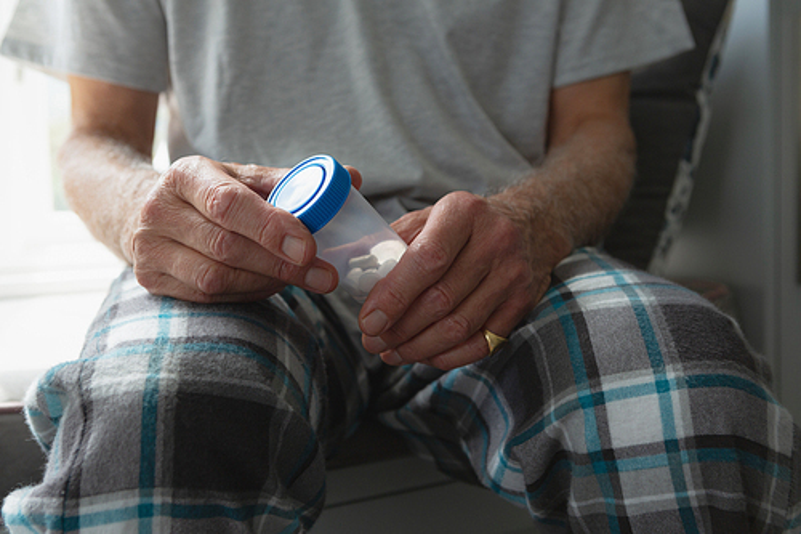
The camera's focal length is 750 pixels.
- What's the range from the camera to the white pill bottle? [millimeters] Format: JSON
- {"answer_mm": 368}
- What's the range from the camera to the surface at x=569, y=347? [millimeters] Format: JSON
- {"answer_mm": 381}
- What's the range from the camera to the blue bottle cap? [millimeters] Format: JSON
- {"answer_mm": 350}
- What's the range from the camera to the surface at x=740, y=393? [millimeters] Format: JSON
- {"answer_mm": 345}
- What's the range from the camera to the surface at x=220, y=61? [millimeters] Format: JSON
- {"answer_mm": 548}
